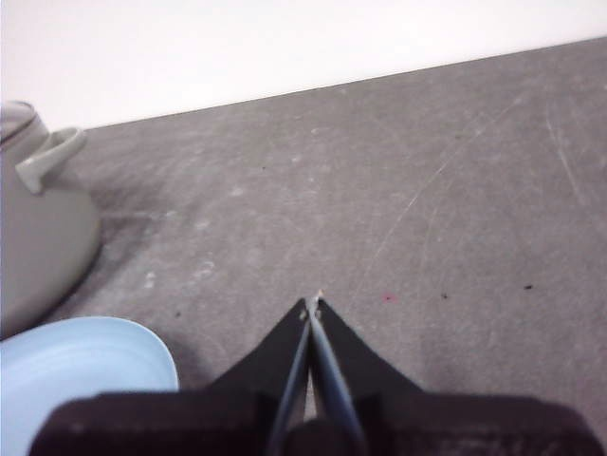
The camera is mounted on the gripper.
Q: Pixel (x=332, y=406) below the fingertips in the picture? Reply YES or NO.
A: YES.
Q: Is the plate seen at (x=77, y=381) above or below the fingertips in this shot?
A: In the shot, the plate seen at (x=77, y=381) is below the fingertips.
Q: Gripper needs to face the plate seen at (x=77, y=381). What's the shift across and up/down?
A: Go 153 mm to the left and 124 mm down.
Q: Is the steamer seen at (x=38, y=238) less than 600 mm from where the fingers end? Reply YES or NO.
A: YES.
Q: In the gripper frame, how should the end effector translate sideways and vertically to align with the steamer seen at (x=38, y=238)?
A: Aligning the claw with the steamer seen at (x=38, y=238) in the tool frame takes 204 mm to the left and 53 mm down.
